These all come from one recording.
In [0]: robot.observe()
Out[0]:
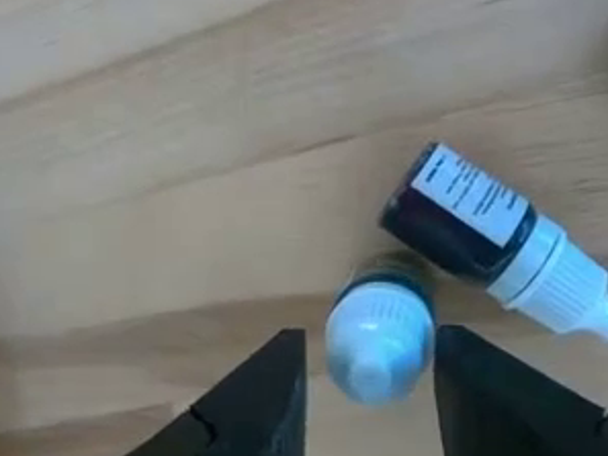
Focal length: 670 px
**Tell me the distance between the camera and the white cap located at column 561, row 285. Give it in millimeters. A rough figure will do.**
115

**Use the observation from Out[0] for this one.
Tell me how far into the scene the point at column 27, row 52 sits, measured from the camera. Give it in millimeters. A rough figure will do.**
145

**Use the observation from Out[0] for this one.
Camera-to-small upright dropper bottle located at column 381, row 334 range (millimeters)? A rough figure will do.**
96

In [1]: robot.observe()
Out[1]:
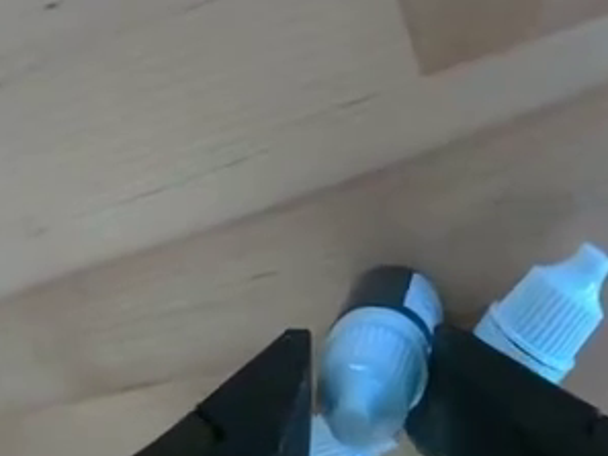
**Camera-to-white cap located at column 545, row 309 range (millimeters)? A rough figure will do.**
115

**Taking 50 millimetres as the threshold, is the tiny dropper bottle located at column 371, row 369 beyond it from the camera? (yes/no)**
yes

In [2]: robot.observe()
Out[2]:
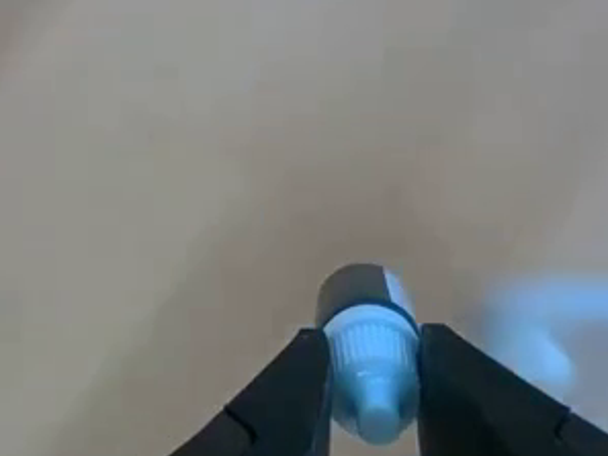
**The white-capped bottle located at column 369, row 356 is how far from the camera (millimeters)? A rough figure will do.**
99

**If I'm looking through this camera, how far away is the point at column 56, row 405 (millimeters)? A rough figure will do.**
239

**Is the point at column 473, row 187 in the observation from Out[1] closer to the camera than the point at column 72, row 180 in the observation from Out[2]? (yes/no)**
yes

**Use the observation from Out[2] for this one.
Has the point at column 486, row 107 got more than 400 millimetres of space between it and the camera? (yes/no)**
no

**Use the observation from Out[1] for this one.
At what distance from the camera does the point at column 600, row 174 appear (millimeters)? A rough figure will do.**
120

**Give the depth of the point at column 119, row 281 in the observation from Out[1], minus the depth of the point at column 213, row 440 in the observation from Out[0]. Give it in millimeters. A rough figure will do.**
82

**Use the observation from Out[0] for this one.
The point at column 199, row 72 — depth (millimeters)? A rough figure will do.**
138

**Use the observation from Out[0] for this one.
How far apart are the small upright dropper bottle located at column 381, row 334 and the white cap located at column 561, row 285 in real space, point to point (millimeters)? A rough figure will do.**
39

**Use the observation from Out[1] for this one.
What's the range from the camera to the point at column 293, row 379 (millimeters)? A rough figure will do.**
83

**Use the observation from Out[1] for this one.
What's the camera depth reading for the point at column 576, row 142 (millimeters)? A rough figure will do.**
119

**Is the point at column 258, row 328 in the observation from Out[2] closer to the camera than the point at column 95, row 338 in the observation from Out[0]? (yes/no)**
no

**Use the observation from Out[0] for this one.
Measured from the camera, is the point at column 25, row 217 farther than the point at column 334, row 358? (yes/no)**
yes

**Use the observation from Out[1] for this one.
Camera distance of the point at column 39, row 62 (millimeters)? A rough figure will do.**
138

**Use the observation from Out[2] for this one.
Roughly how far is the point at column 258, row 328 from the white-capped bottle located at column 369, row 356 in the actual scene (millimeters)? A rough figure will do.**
150

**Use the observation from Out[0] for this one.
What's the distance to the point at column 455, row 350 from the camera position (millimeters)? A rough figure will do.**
94

